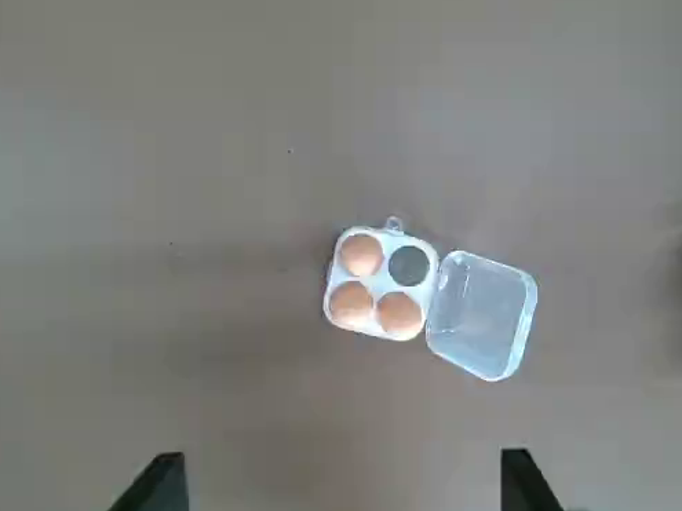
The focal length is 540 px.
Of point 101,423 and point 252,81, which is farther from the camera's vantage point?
point 101,423

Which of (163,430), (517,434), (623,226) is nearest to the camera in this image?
(623,226)

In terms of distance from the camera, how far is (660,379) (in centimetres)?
53.5

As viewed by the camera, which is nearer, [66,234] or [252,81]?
[252,81]

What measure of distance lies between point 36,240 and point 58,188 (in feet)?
0.203

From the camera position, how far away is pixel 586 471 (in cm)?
55.4

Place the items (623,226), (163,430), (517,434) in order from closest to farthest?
1. (623,226)
2. (517,434)
3. (163,430)

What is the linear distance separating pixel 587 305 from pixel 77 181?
54.3cm

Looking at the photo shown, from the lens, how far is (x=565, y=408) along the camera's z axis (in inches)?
21.59

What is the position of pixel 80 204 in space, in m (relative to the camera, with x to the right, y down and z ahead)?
(-0.270, -0.053, 0.575)

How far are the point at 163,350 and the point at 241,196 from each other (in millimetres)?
188

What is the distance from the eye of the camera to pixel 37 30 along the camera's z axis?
0.556 meters

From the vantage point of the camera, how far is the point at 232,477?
0.595 m

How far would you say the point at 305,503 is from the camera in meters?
0.590

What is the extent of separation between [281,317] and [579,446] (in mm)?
349

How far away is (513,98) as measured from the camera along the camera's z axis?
1.693 ft

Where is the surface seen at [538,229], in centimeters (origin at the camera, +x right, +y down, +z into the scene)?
(20.0, -2.7, 52.9)

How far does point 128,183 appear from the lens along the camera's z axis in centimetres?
56.7

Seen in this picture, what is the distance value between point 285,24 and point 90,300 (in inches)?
13.92

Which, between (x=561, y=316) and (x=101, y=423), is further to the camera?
(x=101, y=423)

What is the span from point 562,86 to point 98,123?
0.467m

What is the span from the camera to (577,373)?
0.543m

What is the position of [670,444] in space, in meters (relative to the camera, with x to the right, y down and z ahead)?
(0.353, 0.203, 0.541)
